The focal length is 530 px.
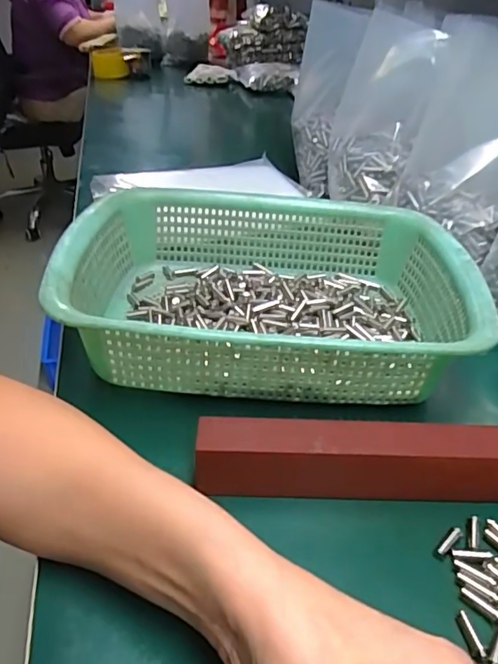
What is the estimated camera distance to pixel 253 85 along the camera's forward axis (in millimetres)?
1278

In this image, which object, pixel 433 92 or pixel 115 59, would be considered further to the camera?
pixel 115 59

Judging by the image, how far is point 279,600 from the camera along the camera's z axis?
0.595ft

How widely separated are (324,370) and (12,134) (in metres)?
2.20

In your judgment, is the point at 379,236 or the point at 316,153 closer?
the point at 379,236

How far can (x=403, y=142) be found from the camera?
604 mm

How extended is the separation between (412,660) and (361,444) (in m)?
0.13

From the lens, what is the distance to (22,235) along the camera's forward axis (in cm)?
240.3

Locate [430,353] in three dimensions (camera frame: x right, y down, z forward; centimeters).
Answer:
(10.9, 1.2, 31.5)

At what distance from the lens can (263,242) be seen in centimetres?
50.1

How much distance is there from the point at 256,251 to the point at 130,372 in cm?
20.5

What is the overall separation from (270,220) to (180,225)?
83 mm

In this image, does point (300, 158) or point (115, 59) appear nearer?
point (300, 158)

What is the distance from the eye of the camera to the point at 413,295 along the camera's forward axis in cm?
45.8

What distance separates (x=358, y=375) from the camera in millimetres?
341

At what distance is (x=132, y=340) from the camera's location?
1.080 ft

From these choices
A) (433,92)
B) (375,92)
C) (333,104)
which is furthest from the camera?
(333,104)

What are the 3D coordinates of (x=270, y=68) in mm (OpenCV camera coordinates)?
(55, -637, 1292)

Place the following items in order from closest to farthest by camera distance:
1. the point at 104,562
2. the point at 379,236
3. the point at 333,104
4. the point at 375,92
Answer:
the point at 104,562 → the point at 379,236 → the point at 375,92 → the point at 333,104

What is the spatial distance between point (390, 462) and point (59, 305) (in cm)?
21.0

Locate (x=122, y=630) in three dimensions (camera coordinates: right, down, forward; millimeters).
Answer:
(-57, 134, 240)

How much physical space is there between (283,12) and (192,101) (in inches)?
13.22

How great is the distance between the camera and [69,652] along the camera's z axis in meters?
0.23
